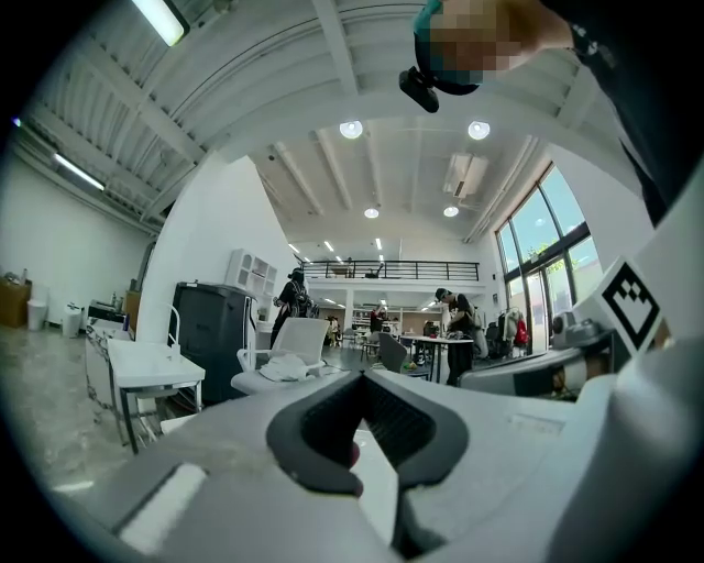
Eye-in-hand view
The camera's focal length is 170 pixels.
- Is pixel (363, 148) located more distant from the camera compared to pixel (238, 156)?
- yes
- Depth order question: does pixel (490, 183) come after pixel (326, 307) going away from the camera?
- no
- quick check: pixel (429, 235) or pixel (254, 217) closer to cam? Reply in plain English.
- Pixel (429, 235) and pixel (254, 217) differ in depth, and the closer of them is pixel (254, 217).
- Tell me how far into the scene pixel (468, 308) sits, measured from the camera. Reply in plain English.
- The depth of pixel (468, 308) is 6.3 feet.
